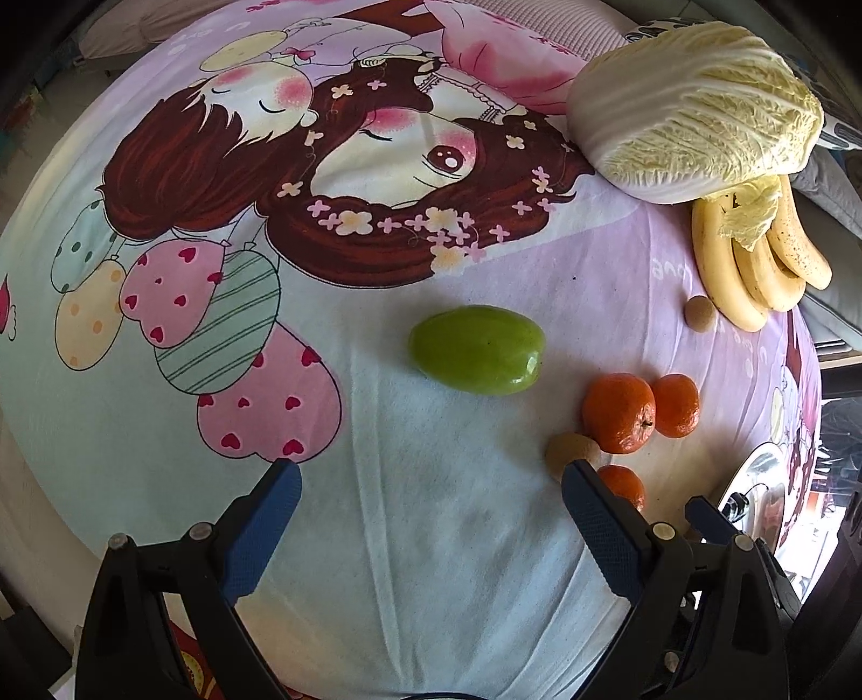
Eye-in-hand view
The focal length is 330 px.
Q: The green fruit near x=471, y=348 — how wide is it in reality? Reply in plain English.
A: Around 3.4 cm across.
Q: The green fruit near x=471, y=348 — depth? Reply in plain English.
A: I'd say 12.0 cm.
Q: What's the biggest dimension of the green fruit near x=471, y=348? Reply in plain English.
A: 5.2 cm, roughly.
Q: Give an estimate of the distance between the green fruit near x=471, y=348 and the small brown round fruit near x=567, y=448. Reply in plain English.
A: It's about 6.5 cm.
